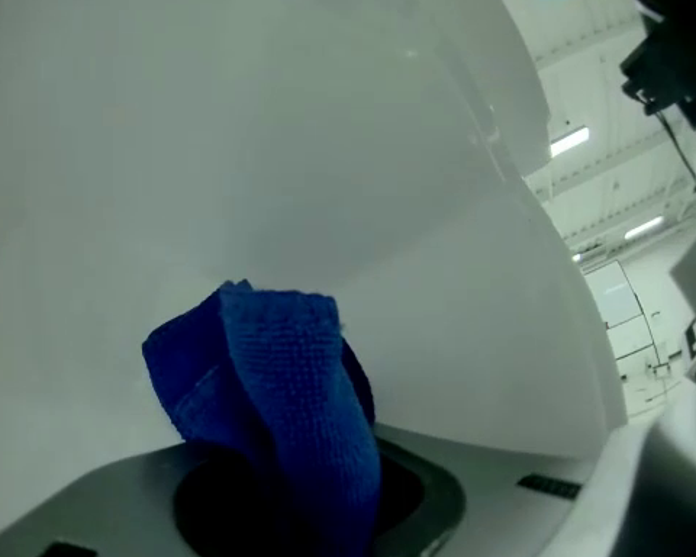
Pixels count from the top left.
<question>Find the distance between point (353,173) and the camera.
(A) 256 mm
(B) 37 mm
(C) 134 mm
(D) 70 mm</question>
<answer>C</answer>
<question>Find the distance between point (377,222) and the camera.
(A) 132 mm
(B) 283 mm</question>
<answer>A</answer>
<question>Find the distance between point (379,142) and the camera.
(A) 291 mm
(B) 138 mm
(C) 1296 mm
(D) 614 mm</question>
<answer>B</answer>
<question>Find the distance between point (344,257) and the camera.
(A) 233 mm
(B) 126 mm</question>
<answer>B</answer>
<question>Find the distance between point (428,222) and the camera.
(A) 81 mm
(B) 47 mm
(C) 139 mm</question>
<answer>C</answer>
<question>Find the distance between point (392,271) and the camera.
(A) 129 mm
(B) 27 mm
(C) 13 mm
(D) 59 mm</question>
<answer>A</answer>
